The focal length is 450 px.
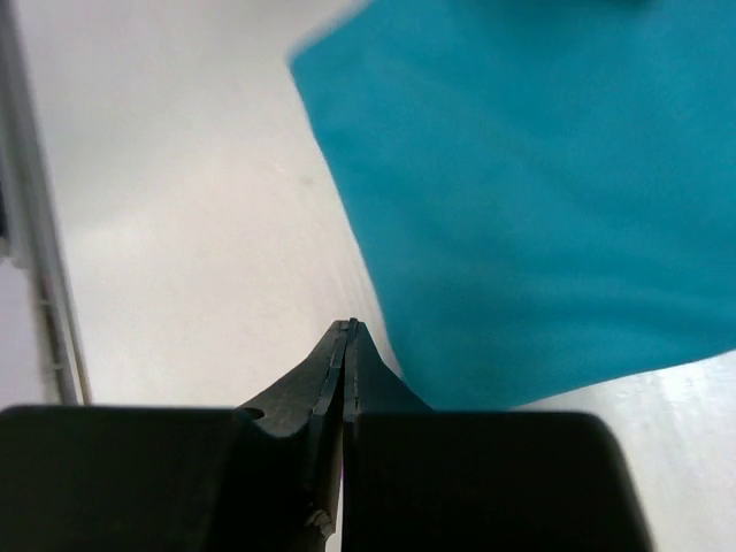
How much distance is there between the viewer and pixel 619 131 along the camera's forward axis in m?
0.160

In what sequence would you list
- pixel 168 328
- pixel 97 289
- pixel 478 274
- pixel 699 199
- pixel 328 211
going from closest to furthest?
pixel 699 199
pixel 478 274
pixel 328 211
pixel 168 328
pixel 97 289

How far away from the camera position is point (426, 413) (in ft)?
0.112

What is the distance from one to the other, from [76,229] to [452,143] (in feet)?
0.895

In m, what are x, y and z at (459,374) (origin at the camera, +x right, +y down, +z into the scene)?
(0.040, 0.040, 0.199)

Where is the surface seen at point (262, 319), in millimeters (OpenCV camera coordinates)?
(-59, 20, 253)

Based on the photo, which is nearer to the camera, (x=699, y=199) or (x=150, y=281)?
(x=699, y=199)

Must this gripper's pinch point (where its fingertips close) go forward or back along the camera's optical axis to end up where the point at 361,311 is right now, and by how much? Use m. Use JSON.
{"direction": "forward", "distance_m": 0.081}

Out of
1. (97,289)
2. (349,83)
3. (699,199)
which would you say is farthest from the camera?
(97,289)

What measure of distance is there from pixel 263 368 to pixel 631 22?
226mm

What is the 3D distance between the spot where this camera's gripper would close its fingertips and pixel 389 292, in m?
0.071

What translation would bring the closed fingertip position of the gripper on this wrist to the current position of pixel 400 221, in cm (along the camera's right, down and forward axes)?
(2.1, -4.4, 5.5)

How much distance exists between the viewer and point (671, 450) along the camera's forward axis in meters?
0.178

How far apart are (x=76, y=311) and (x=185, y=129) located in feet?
0.494

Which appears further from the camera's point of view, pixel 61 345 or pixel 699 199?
pixel 61 345

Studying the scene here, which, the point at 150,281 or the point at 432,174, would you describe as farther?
the point at 150,281

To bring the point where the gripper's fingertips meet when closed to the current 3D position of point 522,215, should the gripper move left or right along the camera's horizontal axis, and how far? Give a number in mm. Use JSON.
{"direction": "right", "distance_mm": 67}

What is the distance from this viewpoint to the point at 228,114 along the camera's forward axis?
0.266m

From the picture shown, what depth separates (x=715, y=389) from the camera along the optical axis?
173mm

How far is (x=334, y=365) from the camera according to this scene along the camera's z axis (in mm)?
104

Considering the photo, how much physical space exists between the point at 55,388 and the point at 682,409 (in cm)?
37.4

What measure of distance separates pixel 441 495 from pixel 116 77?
359 millimetres

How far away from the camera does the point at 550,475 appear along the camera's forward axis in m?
0.031

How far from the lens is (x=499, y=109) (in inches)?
6.97

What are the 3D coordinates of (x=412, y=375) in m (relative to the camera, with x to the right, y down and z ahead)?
(0.021, 0.044, 0.213)

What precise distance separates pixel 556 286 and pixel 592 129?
2.34 inches

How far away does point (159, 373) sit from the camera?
282 millimetres
